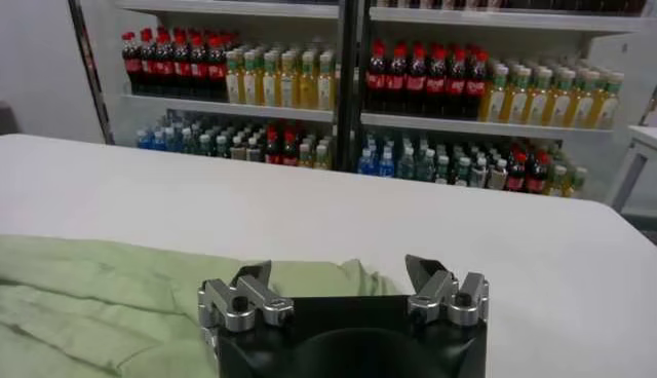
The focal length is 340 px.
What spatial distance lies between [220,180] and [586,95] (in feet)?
4.108

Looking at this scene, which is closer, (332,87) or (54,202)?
(54,202)

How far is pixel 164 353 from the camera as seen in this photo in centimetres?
28.6

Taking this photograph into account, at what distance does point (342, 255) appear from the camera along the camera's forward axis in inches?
16.40

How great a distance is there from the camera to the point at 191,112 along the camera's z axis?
158.9 centimetres

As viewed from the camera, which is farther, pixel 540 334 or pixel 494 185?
pixel 494 185

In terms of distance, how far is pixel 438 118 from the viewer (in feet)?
4.070

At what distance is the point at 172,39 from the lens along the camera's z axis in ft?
4.362

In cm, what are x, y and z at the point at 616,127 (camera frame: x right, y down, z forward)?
(99.3, -21.8, 116.4)

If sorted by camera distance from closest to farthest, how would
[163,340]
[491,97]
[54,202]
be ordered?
[163,340] → [54,202] → [491,97]

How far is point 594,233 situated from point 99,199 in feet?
2.385

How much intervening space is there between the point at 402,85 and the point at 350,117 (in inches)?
9.31

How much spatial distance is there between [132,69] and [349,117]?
898 millimetres

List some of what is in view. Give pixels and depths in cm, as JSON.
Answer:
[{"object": "cloth", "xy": [123, 297], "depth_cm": 33.6}]

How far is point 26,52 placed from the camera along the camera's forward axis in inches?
78.07

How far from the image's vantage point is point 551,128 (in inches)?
46.63

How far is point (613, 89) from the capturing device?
3.720 ft

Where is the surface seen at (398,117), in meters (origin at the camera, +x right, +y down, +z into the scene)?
(0.248, -0.270, 1.250)
